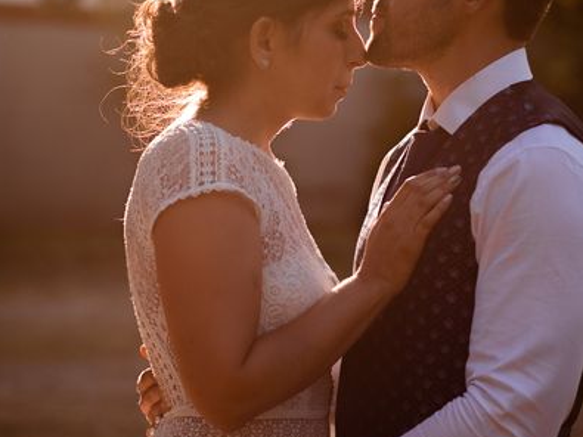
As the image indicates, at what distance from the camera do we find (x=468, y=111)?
100 inches

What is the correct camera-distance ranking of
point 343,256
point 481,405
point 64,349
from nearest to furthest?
point 481,405 → point 64,349 → point 343,256

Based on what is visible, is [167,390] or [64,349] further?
[64,349]

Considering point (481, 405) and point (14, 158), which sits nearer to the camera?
point (481, 405)

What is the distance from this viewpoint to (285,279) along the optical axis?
256 cm

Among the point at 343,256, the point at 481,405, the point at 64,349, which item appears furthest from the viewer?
the point at 343,256

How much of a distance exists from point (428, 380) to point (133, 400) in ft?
22.8

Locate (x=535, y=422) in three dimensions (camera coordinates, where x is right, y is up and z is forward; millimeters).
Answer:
(381, -320, 2277)

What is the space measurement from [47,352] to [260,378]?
8601 mm

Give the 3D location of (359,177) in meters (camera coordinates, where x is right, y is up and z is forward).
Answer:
(0.95, 0.57, 20.46)

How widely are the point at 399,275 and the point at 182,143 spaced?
0.44 meters

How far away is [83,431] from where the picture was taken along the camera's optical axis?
8.36 metres

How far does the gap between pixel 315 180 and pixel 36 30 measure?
4.30 m

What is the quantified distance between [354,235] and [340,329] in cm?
1727

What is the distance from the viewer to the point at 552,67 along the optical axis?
16421mm

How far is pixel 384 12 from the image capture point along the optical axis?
266 cm

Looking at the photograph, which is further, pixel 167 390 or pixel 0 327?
pixel 0 327

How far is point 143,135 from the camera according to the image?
10.1ft

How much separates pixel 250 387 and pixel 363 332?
0.25 m

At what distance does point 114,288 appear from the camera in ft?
47.3

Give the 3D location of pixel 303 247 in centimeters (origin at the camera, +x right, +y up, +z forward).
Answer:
(2, -5, 266)

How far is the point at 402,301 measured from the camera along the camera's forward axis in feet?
8.16

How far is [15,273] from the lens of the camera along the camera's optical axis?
15211 millimetres
